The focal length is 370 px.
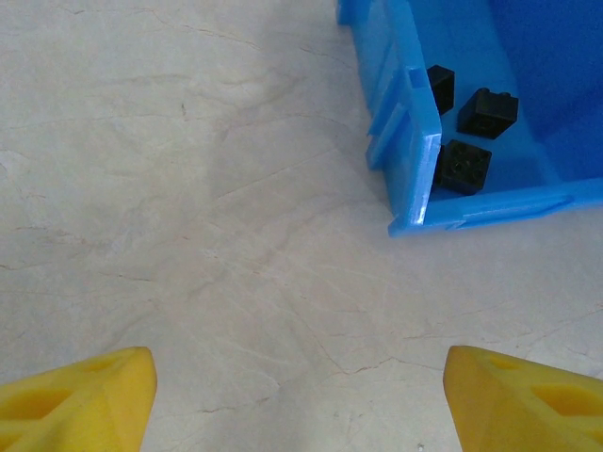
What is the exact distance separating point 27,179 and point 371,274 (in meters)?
0.277

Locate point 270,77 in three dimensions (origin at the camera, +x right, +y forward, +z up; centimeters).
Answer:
(-2.1, 31.2, 12.7)

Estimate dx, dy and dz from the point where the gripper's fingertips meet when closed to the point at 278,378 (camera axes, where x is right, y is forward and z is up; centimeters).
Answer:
(-1.3, 16.6, -7.1)

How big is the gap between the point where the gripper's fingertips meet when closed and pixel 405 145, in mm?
167

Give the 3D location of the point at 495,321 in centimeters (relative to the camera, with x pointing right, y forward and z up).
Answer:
(14.6, 27.0, -6.9)

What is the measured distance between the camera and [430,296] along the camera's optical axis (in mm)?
273

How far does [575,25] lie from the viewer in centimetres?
23.7

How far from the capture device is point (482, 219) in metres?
0.257

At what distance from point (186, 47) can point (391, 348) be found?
297 mm

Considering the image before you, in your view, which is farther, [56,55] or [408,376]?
[56,55]

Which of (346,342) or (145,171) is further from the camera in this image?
(145,171)

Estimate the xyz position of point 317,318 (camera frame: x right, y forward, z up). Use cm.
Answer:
(1.6, 26.8, -6.6)

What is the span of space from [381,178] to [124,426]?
9.94 inches

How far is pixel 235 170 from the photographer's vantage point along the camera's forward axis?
0.960ft

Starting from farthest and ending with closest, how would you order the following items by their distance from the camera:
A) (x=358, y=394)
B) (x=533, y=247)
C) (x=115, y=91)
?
(x=115, y=91) > (x=533, y=247) > (x=358, y=394)

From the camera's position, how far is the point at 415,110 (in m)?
0.186

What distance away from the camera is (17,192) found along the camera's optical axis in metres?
0.285

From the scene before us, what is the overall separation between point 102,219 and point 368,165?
21.1cm

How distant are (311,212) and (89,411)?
0.755 feet

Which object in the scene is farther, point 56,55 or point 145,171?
point 56,55

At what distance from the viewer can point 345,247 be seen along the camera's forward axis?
11.05 inches

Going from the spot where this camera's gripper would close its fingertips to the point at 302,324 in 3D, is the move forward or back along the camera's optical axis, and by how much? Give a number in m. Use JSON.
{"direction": "forward", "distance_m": 0.174}

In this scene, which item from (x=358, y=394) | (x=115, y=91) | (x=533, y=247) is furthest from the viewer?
(x=115, y=91)

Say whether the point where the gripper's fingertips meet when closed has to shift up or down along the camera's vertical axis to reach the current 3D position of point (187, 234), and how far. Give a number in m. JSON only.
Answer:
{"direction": "up", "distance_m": 0.030}

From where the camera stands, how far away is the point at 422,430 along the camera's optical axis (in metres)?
0.252

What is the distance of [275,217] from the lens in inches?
11.22

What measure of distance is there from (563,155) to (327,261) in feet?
0.601
